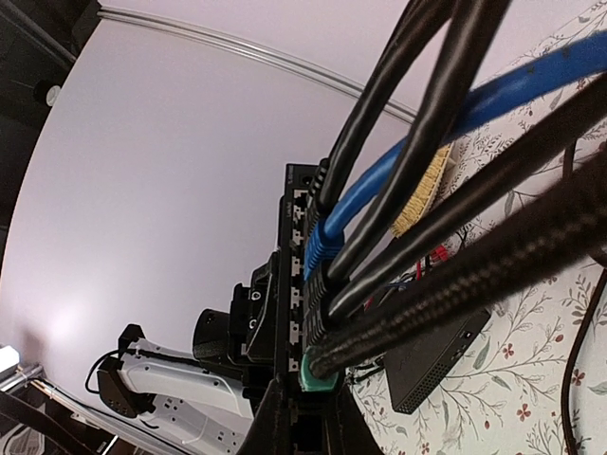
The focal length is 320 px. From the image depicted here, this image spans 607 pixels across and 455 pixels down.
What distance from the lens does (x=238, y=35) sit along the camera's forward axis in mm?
666

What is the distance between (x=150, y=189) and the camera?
68.1 centimetres

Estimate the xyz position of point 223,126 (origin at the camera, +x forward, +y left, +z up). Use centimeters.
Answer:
(69.7, 18.6, 22.6)

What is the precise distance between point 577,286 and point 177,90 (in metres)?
0.81

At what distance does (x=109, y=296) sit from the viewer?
0.67 m

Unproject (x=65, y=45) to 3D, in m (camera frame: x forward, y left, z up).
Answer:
(1.768, 1.869, 1.407)

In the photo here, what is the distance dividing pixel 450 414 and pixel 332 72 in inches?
27.46

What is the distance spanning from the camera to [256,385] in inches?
11.97

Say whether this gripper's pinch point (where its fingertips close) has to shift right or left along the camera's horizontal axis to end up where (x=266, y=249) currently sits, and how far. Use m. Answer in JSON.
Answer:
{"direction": "left", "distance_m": 0.087}

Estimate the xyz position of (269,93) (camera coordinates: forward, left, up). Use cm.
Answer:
(70.7, 8.2, 30.8)

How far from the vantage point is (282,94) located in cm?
70.9

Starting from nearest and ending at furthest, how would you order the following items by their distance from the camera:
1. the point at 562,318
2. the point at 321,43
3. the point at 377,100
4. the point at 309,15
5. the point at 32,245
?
the point at 377,100 < the point at 562,318 < the point at 309,15 < the point at 321,43 < the point at 32,245

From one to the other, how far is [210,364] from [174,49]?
739mm

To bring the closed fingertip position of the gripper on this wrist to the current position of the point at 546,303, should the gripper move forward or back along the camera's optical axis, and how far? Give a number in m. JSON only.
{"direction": "forward", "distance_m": 0.123}

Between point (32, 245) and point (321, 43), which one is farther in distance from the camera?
point (32, 245)

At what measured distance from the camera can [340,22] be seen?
50.2 centimetres

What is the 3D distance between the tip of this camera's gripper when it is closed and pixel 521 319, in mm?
245

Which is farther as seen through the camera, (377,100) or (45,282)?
(45,282)

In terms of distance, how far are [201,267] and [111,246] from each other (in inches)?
9.15

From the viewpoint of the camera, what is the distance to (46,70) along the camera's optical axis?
1.70 meters

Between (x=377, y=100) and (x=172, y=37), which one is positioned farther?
(x=172, y=37)

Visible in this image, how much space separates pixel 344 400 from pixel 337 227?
46mm

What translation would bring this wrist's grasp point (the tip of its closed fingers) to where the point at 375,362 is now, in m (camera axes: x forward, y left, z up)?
(0.375, -0.108, -0.161)

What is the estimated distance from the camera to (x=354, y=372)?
541 millimetres

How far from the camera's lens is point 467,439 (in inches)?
8.94

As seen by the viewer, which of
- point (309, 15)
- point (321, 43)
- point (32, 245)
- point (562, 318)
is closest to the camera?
point (562, 318)

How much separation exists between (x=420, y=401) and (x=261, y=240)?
478 millimetres
